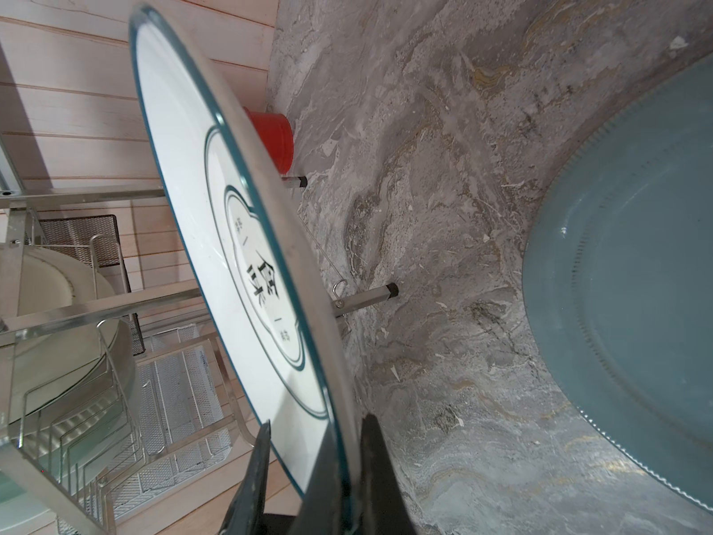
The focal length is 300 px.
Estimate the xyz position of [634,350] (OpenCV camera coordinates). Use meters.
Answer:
(0.170, 0.047, 0.188)

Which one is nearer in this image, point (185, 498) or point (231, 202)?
point (231, 202)

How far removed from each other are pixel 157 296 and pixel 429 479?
361 mm

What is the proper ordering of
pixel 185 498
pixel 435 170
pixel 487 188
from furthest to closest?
1. pixel 185 498
2. pixel 435 170
3. pixel 487 188

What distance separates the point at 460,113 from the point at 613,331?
0.19 metres

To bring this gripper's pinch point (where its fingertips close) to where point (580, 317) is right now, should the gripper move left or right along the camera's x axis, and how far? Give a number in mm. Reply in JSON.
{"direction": "right", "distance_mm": 152}

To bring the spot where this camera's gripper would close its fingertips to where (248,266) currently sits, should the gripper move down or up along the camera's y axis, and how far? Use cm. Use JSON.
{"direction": "up", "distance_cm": 5.0}

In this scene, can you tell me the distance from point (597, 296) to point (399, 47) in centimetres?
26.4

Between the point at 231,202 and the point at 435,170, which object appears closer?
the point at 231,202

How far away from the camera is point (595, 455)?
0.739 ft

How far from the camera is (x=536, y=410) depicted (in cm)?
25.4

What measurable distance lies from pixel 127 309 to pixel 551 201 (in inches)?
12.77

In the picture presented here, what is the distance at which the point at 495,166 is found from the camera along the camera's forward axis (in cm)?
24.1

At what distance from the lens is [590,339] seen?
202 millimetres

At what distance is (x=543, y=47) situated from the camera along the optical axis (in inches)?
7.93

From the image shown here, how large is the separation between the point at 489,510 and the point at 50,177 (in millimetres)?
768

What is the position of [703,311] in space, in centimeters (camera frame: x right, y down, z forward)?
(18.3, 2.2, 16.4)

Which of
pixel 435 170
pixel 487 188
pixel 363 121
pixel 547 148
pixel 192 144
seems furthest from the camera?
pixel 363 121

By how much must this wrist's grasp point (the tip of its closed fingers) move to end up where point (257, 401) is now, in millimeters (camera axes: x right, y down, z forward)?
(-65, 37, 109)

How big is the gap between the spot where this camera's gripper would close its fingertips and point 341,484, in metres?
0.03

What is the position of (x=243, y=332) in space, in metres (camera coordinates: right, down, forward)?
(-0.075, 0.040, 0.195)

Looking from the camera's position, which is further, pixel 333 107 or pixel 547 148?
pixel 333 107

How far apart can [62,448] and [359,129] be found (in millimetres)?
408

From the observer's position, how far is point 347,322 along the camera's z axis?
1.490 feet

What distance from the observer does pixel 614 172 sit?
0.17 m

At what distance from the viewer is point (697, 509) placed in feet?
0.62

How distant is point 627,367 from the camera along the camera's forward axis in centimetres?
19.2
